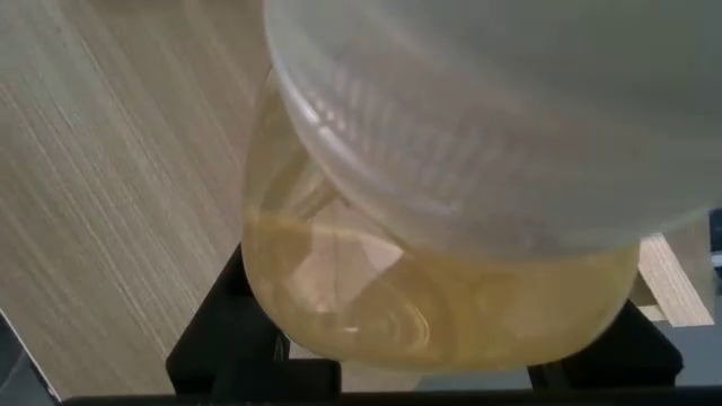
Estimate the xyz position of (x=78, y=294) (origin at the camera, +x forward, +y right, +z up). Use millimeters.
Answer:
(265, -203, -68)

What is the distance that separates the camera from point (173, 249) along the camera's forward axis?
0.31 m

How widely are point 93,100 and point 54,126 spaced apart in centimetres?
3.8

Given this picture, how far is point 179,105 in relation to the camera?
0.36 m

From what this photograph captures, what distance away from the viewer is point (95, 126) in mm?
308

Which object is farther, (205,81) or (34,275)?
(205,81)

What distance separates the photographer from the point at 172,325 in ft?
0.97

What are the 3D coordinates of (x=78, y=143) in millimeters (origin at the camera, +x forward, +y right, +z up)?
(296, -227, 47)

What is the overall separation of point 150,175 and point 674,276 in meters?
0.43

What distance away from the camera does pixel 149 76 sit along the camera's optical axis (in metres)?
0.35

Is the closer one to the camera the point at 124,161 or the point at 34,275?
the point at 34,275

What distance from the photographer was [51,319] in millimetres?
251

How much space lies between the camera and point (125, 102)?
330 millimetres

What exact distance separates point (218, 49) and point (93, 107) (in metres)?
0.15

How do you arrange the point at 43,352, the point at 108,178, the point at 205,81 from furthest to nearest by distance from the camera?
the point at 205,81, the point at 108,178, the point at 43,352

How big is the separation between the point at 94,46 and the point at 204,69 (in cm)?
9.7

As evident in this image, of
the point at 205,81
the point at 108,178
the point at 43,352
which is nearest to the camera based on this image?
the point at 43,352

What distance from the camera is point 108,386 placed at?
0.26 metres

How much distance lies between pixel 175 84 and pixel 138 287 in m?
0.20

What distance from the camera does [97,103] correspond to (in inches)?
12.41

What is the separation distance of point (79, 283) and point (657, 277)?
431mm

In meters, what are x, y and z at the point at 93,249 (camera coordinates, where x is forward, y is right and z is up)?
(0.279, -0.203, -0.037)

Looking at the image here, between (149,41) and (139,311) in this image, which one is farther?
(149,41)
